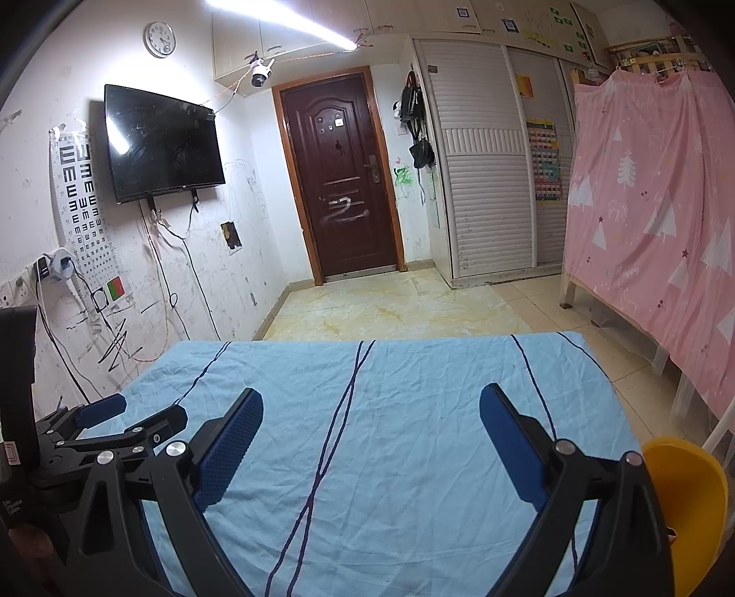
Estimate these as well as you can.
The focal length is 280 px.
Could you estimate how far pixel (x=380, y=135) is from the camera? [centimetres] Pixel (x=380, y=135) sits about 211.0 centimetres away.
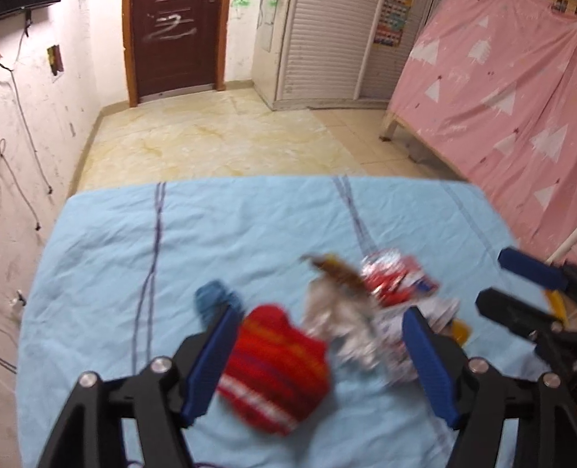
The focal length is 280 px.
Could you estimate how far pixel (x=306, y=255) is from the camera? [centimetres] Pixel (x=306, y=255) sits about 24.5 centimetres away.
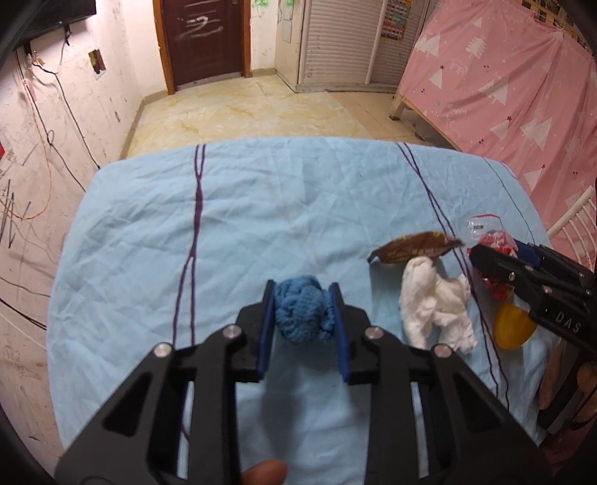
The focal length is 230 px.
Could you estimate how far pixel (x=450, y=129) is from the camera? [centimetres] Pixel (x=450, y=129) sits about 119.5 centimetres away.
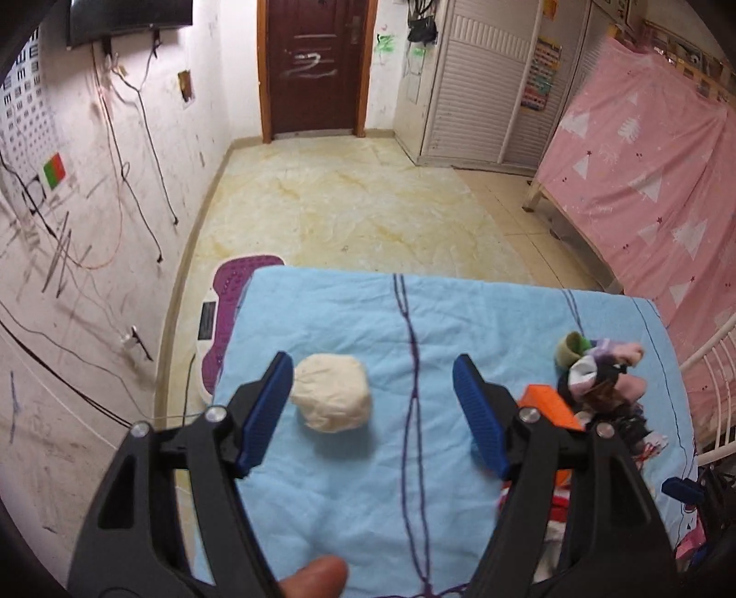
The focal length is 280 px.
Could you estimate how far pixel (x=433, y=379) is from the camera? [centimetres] Pixel (x=433, y=379) sits about 20.6 centimetres away.
